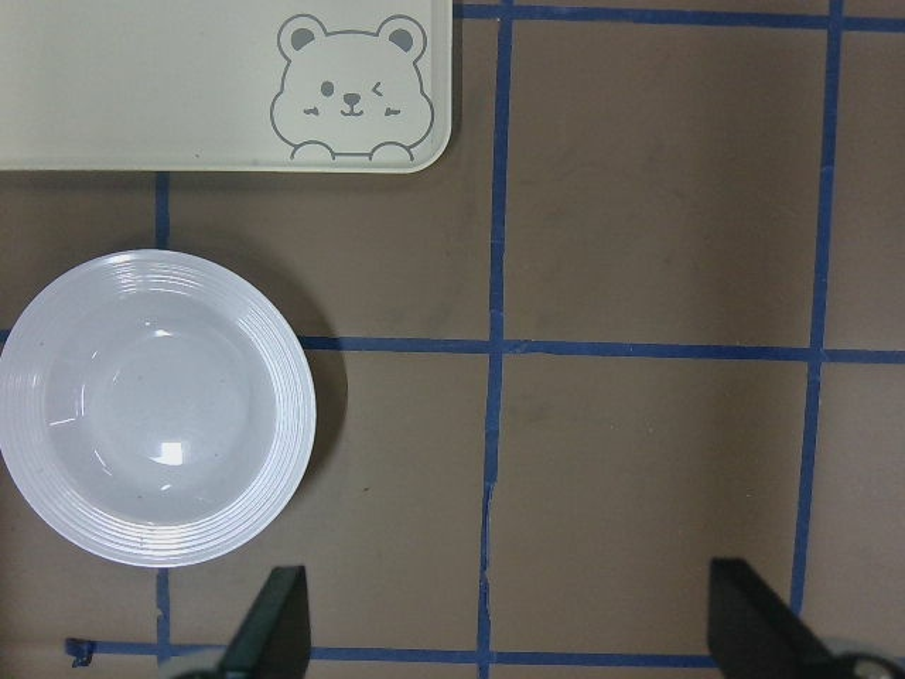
Need the left-right offset of the round plate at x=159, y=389 wrt the fingertips. (Unit: cm) Reply in plain English.
The off-center distance of the round plate from the gripper centerline is 23.1 centimetres to the left.
gap between jaw tips and the tray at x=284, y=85 (cm)? Reply in plain English.
Measured at the fingertips, my distance to the tray is 41.4 centimetres.
How much approach distance remains between the fingertips and the round plate (cm)? Reply in plain English.
Along the gripper's pointing direction, the round plate lies ahead of the fingertips by 32.4 centimetres.
